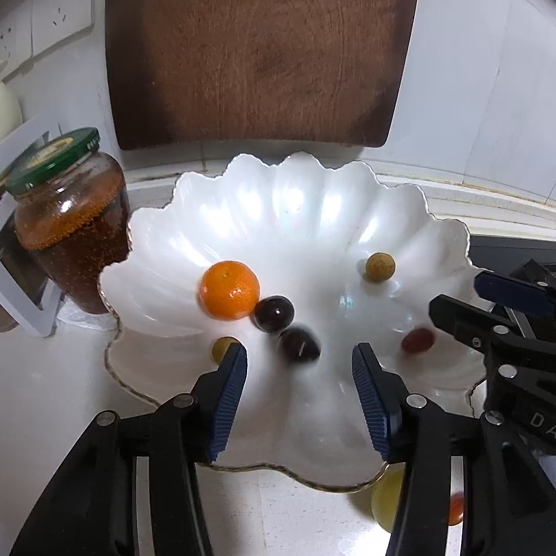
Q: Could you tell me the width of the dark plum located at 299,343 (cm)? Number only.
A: 2.4
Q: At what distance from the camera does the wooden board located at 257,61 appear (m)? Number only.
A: 0.170
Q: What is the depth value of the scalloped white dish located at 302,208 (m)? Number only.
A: 0.278
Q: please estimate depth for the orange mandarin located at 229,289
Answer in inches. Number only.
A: 7.3
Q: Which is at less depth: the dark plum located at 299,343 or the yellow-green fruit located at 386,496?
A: yellow-green fruit
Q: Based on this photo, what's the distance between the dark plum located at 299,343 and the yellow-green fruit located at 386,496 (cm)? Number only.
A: 11.0
